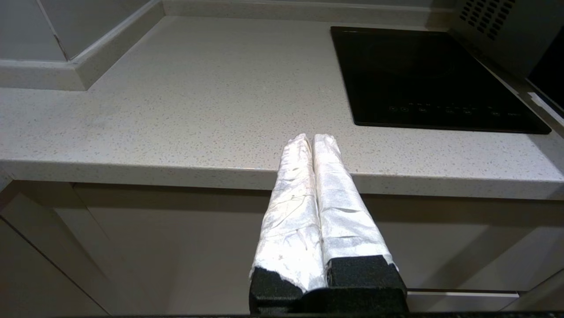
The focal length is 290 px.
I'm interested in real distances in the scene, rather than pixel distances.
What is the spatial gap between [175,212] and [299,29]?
50.3 centimetres

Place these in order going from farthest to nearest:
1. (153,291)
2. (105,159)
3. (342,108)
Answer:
(153,291) > (342,108) > (105,159)

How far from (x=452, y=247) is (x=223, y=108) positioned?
46.1cm

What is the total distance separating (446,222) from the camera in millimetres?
456

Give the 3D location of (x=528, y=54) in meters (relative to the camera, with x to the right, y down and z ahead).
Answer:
(0.435, -0.191, 0.504)

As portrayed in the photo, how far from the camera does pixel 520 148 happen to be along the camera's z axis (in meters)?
0.404

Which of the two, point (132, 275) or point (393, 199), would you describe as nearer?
point (393, 199)

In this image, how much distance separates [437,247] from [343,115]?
297mm

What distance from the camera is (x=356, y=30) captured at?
2.273 feet

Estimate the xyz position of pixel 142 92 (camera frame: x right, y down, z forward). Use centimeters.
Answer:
(-22.8, -11.3, 46.2)

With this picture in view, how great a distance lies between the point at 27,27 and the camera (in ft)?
1.357

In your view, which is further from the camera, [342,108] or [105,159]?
[342,108]

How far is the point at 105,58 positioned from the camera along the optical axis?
1.676 ft

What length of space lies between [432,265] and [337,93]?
0.380 m

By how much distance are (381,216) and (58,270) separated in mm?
583

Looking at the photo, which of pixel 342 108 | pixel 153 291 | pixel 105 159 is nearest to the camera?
pixel 105 159

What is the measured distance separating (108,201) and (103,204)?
1.4cm

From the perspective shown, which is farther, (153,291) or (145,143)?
(153,291)

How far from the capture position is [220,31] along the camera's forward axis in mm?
656

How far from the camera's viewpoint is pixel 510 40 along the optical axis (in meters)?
0.546

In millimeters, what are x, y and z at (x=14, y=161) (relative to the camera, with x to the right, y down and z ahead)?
(-330, -2, 350)

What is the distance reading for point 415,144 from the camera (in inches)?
15.76

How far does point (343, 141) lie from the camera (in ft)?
1.299
